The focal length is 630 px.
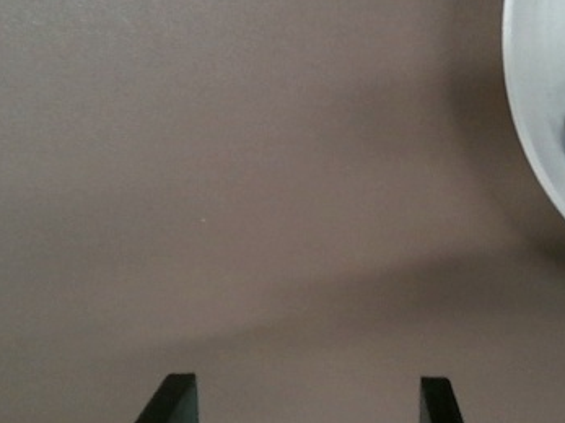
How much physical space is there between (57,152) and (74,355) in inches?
3.51

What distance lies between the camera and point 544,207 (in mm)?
232

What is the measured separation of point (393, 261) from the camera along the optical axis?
24.8 centimetres

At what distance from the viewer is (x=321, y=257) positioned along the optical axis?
0.253 meters

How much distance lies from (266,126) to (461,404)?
0.142m

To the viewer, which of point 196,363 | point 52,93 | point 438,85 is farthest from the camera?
point 196,363

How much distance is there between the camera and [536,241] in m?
0.236

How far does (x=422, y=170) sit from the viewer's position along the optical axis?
0.235m

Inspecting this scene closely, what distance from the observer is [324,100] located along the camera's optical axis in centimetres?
23.4

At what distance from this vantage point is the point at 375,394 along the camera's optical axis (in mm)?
267

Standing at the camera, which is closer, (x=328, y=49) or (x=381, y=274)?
(x=328, y=49)

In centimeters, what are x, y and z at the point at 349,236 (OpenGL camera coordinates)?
(2.7, -1.0, -24.8)

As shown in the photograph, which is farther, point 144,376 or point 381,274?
point 144,376

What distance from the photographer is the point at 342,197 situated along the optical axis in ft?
0.800

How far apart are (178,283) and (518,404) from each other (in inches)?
5.91

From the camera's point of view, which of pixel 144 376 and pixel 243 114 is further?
pixel 144 376

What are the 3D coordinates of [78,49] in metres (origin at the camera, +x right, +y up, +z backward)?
(-0.076, 0.061, -0.243)

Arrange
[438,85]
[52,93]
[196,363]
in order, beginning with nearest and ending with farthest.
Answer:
1. [438,85]
2. [52,93]
3. [196,363]

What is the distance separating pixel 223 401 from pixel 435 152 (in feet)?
0.461

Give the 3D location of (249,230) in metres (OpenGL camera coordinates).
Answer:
(-0.012, -0.007, -0.254)

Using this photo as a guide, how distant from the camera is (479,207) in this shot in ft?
0.774

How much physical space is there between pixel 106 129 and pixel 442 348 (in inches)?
6.30

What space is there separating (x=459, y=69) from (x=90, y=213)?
0.156 metres
